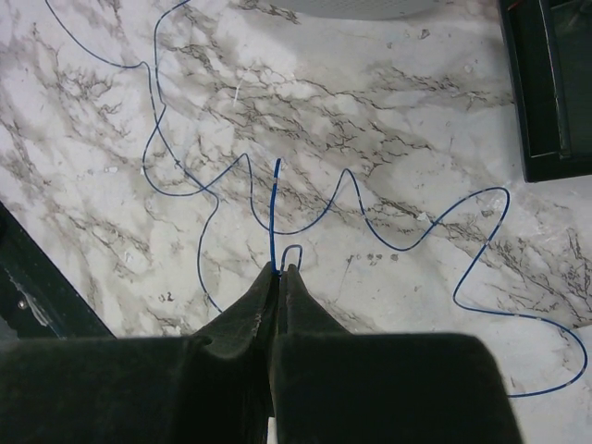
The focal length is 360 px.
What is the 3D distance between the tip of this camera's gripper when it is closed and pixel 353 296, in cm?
16.2

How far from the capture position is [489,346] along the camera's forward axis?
0.261 metres

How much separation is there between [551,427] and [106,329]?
42.9 centimetres

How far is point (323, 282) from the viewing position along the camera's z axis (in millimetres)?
307

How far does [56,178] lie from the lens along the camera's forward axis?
427mm

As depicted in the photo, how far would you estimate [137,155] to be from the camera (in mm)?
376

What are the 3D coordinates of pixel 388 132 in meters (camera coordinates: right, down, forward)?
(0.069, -0.070, 0.277)

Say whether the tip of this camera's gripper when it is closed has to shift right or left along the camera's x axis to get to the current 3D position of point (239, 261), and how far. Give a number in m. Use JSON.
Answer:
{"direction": "left", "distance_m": 0.050}

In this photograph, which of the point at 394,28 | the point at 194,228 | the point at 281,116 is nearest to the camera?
the point at 394,28

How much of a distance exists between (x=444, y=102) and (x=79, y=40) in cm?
39.3

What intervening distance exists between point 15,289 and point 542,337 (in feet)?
1.921

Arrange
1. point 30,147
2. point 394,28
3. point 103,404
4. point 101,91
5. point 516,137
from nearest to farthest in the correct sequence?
point 103,404, point 516,137, point 394,28, point 101,91, point 30,147

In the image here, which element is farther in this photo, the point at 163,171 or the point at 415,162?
the point at 163,171

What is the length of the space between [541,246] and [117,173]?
39.4cm

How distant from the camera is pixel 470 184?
0.258 m

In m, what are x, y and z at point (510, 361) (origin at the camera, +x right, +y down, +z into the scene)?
(0.151, 0.098, 0.256)

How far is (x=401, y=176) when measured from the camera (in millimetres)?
276

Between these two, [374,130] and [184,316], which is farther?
[184,316]

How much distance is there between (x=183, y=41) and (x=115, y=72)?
0.305 feet

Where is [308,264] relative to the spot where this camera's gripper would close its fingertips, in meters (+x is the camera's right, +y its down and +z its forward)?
(0.014, 0.014, 0.162)

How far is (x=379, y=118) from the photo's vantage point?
0.279m

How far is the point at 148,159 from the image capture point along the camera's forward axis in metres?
0.370

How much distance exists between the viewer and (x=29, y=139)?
442 millimetres

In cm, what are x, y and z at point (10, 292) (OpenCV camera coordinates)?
(-38.3, 9.0, 47.5)

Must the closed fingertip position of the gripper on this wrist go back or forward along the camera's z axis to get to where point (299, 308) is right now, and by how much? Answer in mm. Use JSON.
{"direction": "back", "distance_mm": 54}

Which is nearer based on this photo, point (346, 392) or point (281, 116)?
point (346, 392)

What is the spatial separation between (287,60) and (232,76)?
0.054m
